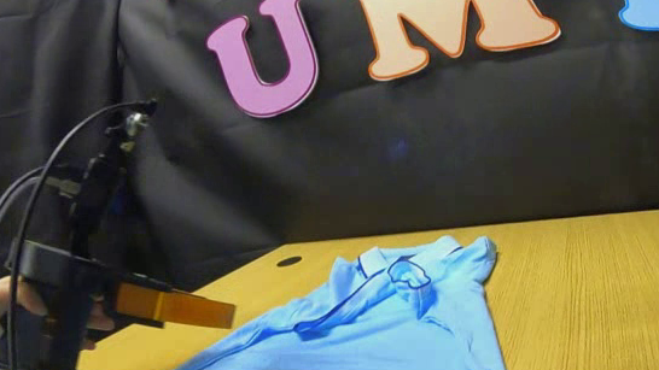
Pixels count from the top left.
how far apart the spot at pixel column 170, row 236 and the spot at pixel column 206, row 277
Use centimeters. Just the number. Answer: 17
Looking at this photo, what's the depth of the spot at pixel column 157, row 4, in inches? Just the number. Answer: 38
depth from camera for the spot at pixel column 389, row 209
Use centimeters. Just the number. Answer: 78
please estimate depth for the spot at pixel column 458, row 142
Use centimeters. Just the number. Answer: 67
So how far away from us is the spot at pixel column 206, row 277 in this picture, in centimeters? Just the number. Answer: 103
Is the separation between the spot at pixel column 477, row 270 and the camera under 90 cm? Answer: Yes.
